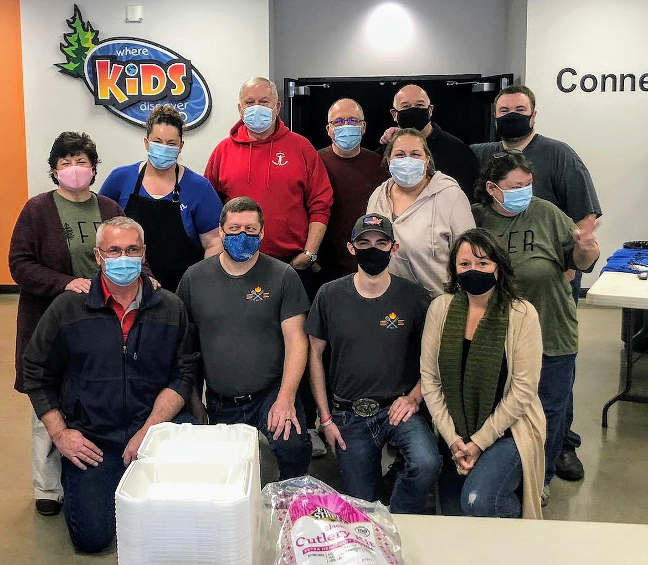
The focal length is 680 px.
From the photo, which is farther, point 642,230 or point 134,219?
point 642,230

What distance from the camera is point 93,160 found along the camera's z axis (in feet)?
9.50

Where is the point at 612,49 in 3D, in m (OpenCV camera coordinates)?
(2.90, -2.34, 6.82)

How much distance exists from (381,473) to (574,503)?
88cm

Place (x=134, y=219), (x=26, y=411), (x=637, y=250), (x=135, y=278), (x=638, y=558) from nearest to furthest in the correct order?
(x=638, y=558)
(x=135, y=278)
(x=134, y=219)
(x=26, y=411)
(x=637, y=250)

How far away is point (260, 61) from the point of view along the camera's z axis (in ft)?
23.1

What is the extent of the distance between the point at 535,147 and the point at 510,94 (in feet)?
0.88

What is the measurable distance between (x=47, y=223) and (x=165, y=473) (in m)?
2.00

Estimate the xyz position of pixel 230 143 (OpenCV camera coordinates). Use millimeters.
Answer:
(-473, -701, 3416)

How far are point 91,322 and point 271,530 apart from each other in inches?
59.2

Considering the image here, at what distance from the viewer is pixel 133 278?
2500 mm

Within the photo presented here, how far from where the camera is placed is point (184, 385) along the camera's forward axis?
2.64 metres

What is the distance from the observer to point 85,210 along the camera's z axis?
2848 millimetres

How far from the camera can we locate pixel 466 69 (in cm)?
773

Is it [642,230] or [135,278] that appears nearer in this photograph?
[135,278]

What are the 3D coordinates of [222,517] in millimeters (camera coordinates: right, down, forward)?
(-147, 343, 989)

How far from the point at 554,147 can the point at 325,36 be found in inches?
212

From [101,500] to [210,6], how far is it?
18.8 ft

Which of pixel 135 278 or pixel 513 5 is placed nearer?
pixel 135 278

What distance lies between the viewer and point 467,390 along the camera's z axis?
2.40 m

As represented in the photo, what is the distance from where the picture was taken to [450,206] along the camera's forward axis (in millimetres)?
2785

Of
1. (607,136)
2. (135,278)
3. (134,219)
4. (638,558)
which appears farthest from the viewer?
(607,136)

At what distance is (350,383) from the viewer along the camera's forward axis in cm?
266
